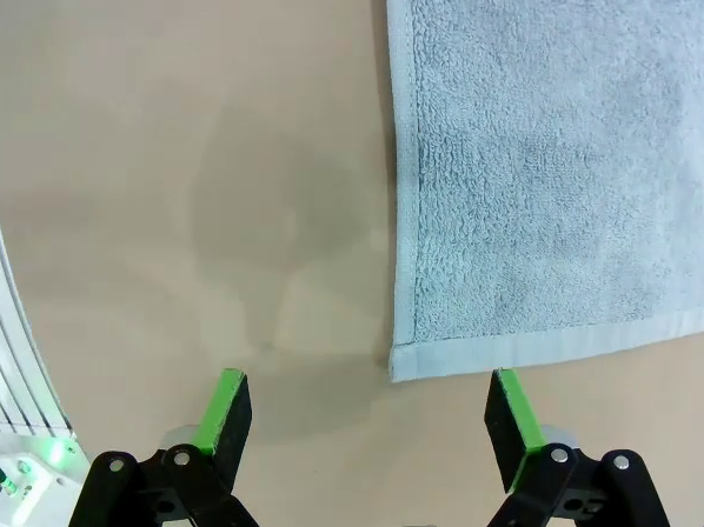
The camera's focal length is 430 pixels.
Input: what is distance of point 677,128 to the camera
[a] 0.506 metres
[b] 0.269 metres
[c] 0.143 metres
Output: [c] 0.143 metres
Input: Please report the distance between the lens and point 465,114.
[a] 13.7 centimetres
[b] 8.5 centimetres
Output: [a] 13.7 centimetres
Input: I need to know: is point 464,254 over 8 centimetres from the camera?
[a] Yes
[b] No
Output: [a] Yes
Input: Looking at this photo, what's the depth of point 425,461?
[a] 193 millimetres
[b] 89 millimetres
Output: [a] 193 millimetres
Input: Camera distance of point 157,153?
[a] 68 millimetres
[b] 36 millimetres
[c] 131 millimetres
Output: [c] 131 millimetres
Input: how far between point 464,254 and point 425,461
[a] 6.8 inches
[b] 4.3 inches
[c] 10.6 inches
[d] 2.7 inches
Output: [b] 4.3 inches
